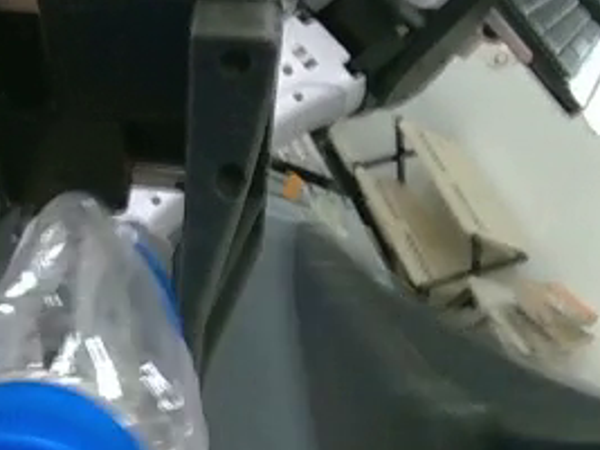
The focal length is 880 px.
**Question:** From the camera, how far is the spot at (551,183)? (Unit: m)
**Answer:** Maybe 2.67 metres.

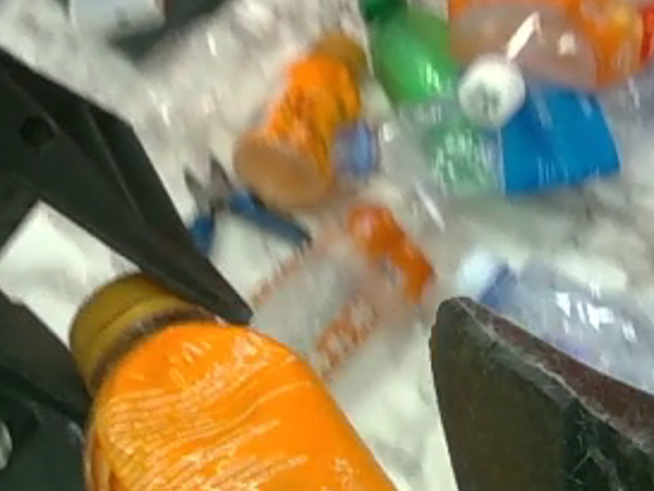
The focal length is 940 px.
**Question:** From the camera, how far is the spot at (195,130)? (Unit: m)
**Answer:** Maybe 0.67 metres.

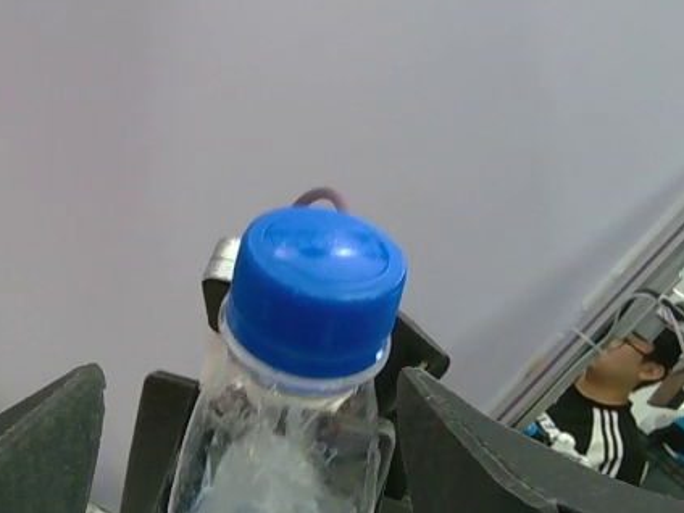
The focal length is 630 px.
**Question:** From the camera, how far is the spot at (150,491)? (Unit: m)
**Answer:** Maybe 0.23 metres.

